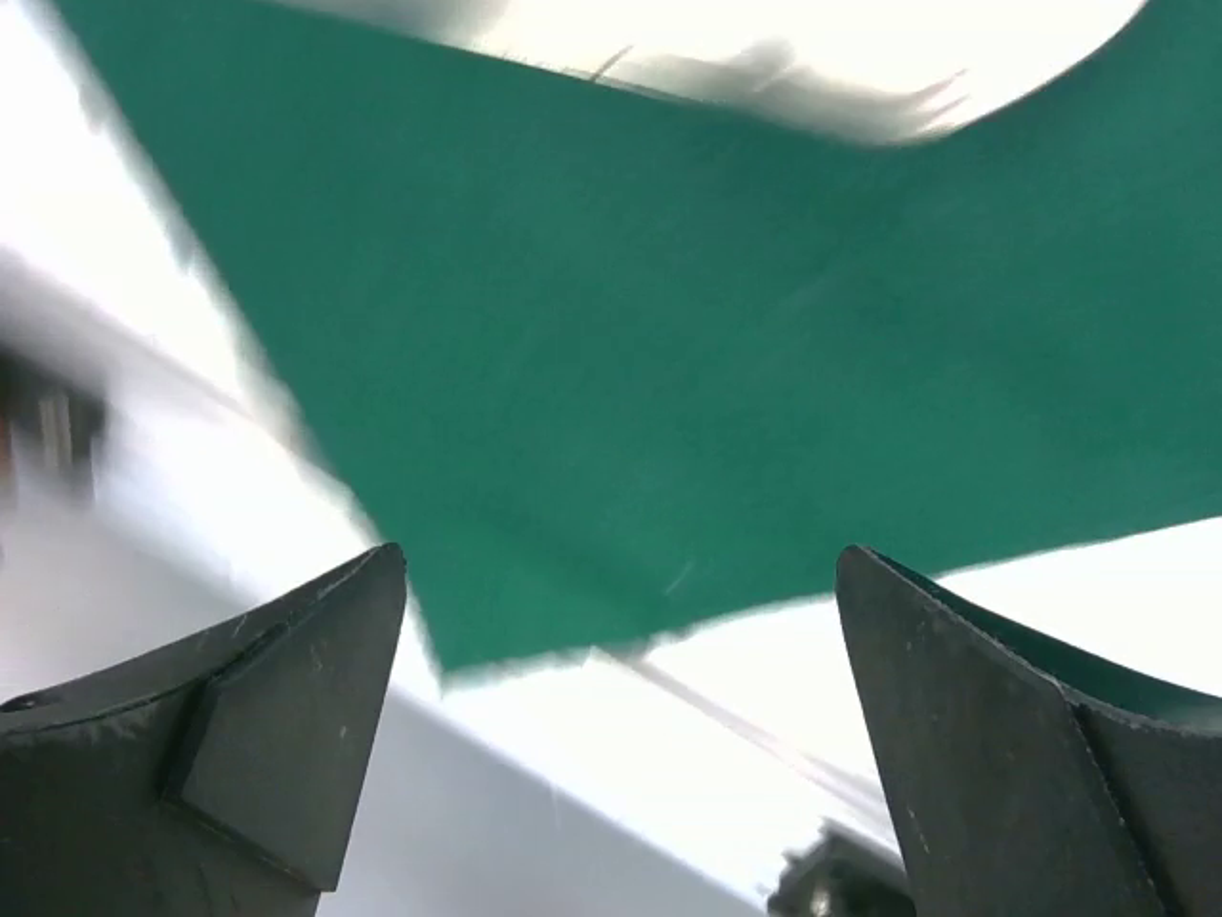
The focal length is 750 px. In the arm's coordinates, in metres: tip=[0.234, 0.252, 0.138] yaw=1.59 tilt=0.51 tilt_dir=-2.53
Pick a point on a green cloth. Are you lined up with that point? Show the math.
Green cloth: pixel (631, 354)
Spot straight below the gripper: (734, 367)
Offset right in the image ≈ -0.037 m
Offset up in the image ≈ 0.001 m
Image right, in the arm's axes = (cos(yaw), sin(yaw)) = (cos(1.59), sin(1.59)) = (-0.019, 1.000)
Image up, in the arm's axes = (-sin(yaw), cos(yaw)) = (-1.000, -0.019)
Move = offset right · image right + offset up · image up = -0.037 · (-0.019, 1.000) + 0.001 · (-1.000, -0.019) = (0.000, -0.037) m
Target = tip + move = (0.234, 0.252) + (0.000, -0.037) = (0.234, 0.215) m
Length of the move = √(0.000² + (-0.037)²) = 0.037 m
Lined up (within 0.02 m)? 0.037 ≥ 0.02, so no
